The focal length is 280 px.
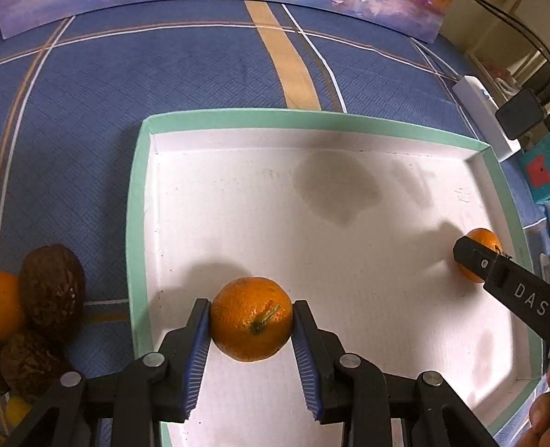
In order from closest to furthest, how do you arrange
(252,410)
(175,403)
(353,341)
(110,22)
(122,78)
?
(175,403) < (252,410) < (353,341) < (122,78) < (110,22)

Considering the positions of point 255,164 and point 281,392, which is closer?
point 281,392

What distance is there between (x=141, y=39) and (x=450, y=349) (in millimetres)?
332

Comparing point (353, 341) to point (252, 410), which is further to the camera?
point (353, 341)

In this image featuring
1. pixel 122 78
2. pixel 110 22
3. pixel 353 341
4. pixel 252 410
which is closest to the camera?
pixel 252 410

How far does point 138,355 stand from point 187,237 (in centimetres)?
6.4

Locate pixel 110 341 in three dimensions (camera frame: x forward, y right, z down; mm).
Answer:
(108, -77, 56)

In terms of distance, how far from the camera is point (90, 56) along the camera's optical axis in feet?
0.527

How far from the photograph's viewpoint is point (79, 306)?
98mm

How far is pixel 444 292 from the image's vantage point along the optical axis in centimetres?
16.6

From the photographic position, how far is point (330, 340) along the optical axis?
89 mm

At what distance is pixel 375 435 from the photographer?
0.048 m

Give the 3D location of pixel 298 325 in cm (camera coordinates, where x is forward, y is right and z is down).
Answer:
(10.2, 0.9, 3.9)

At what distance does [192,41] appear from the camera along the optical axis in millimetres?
187

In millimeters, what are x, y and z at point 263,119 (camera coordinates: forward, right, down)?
(145, -5, -56)

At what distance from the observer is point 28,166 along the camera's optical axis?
122mm

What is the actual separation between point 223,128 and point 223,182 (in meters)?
0.029

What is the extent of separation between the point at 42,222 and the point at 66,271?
0.163ft

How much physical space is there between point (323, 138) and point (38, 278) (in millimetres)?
172

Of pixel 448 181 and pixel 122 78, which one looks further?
pixel 448 181

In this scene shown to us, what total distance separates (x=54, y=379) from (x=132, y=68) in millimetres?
201

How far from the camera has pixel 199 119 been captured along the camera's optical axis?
0.433 ft

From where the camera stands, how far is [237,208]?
14.7cm
